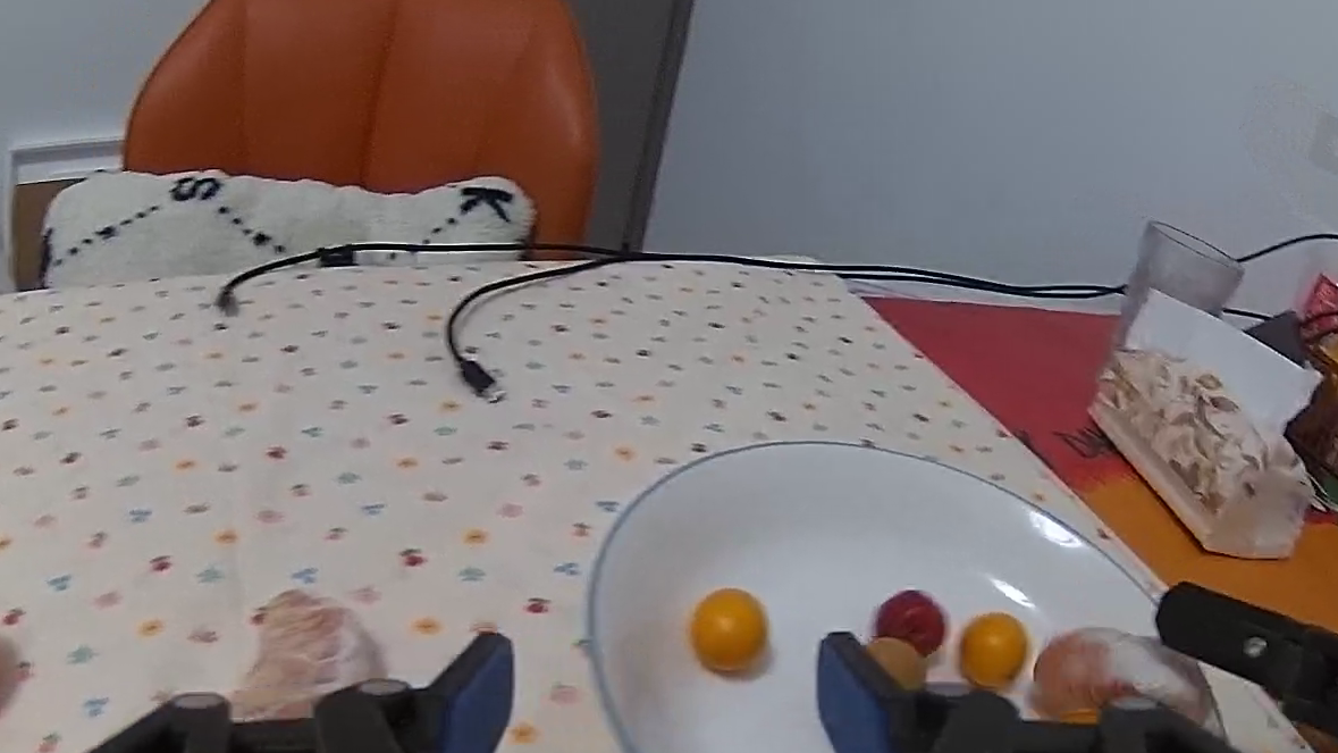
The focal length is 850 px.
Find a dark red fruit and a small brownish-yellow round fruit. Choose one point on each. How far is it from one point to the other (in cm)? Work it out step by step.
Dark red fruit: at (908, 616), depth ≈ 25.6 cm
Small brownish-yellow round fruit: at (725, 621), depth ≈ 24.4 cm
Offset across the image ≈ 5.9 cm
Depth offset = 25.6 - 24.4 = 1.2 cm
Distance = √(offset across the image² + depth offset²) = √(5.9² + 1.2²) = 6.0 cm
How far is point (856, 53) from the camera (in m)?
1.22
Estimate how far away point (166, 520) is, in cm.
25.9
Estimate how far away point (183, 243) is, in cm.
62.6
